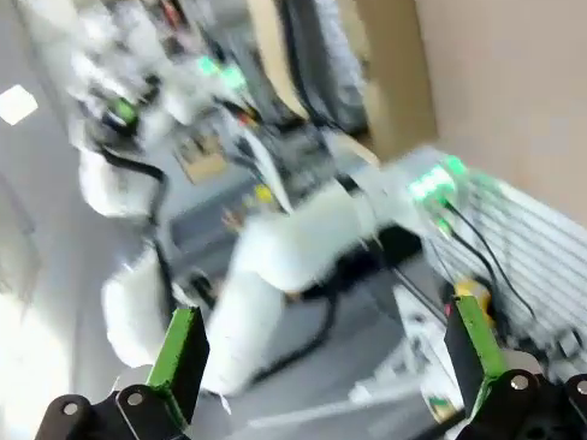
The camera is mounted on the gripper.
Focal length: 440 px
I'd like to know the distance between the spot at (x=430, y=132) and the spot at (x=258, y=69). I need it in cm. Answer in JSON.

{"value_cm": 183.0}

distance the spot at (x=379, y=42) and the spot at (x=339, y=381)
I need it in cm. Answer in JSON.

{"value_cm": 338.2}

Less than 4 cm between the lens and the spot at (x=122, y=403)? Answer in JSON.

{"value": false}

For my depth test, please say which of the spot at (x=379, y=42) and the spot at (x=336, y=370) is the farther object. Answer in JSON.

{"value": "spot at (x=336, y=370)"}

